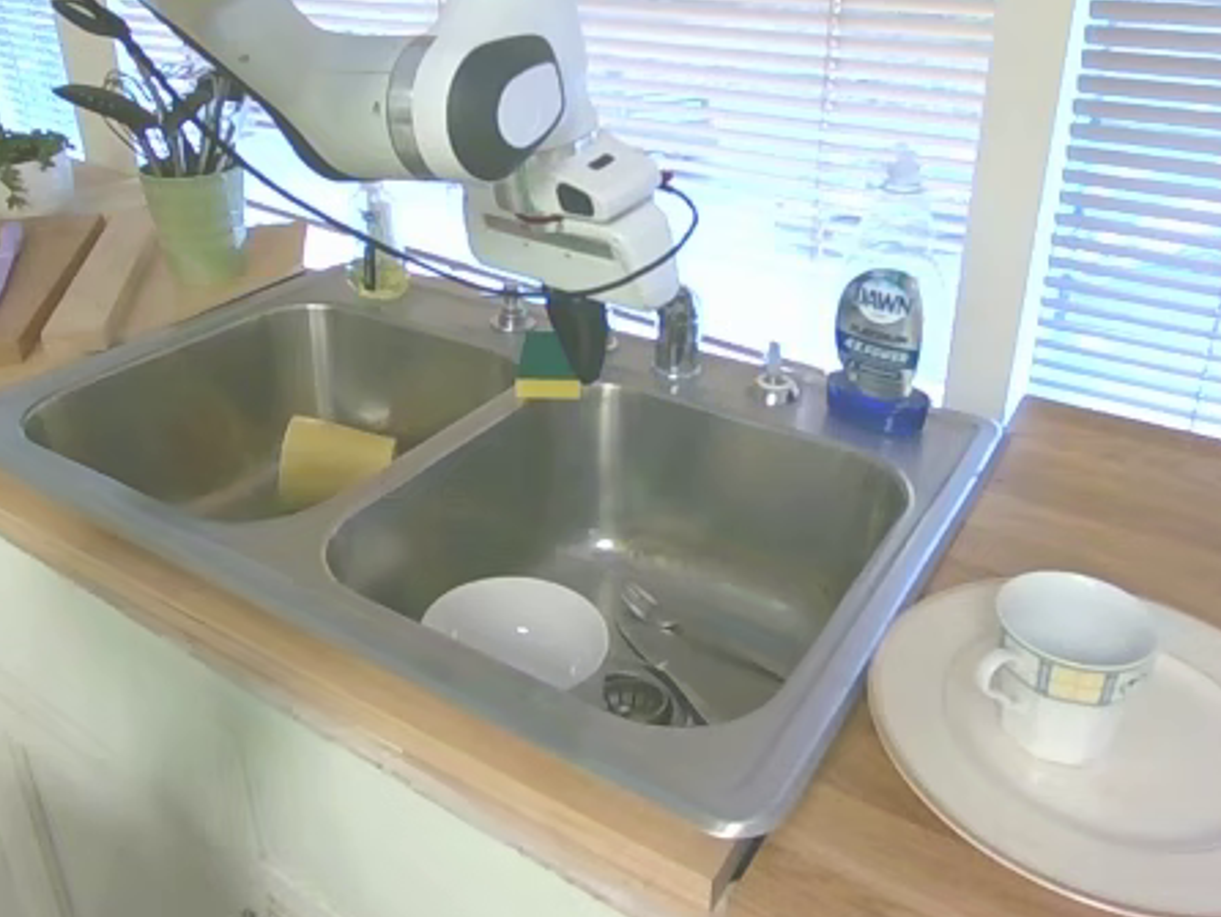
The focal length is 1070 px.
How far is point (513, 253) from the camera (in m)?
0.850
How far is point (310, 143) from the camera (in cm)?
70.6
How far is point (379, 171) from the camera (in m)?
0.699
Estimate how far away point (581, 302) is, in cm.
83.0
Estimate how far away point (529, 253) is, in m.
0.834
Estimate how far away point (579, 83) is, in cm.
73.8
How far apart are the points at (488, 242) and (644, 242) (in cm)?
16.7
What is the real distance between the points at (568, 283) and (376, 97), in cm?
21.9
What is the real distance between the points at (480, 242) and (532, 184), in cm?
13.6
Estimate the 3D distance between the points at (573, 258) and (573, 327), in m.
0.076
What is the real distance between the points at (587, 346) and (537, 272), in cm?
7.2
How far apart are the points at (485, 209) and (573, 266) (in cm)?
9.6
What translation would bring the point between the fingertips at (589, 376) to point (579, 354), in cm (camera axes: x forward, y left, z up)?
-2.5, 1.0, 1.8
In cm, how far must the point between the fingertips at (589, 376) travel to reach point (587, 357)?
3.4
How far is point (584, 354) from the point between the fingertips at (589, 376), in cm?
3.6
